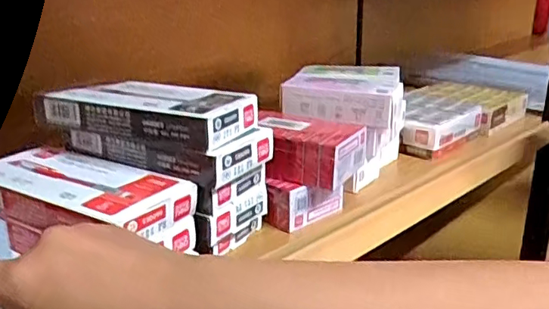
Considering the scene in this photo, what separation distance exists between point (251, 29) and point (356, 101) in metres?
0.626

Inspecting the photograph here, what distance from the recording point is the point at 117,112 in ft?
1.155

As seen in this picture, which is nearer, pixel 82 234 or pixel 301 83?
pixel 82 234

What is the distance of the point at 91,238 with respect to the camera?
0.253m

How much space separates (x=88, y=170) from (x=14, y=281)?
5.49 inches

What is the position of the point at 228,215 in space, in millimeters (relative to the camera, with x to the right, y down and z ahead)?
(-32, 43, 368)

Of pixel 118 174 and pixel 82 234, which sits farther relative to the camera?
pixel 118 174

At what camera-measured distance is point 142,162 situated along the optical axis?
366 mm

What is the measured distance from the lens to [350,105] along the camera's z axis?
0.483 meters

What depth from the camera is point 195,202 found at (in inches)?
13.62

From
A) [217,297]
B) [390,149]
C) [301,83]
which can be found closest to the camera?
[217,297]

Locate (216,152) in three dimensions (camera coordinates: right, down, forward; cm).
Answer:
(-3.7, -0.1, 33.4)

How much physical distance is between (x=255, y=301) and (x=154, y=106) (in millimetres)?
171

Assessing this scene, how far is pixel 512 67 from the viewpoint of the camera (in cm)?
95.4

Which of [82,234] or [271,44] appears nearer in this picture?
[82,234]

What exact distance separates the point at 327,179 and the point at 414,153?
0.222 m

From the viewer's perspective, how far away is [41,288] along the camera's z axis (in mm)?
229

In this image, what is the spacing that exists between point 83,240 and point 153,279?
0.146ft

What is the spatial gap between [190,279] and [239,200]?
14.4cm

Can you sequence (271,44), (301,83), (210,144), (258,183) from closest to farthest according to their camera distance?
(210,144)
(258,183)
(301,83)
(271,44)

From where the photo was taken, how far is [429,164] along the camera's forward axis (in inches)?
23.03

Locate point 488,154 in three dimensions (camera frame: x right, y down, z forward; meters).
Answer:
(0.279, 0.000, 0.677)

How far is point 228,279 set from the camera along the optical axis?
235 millimetres
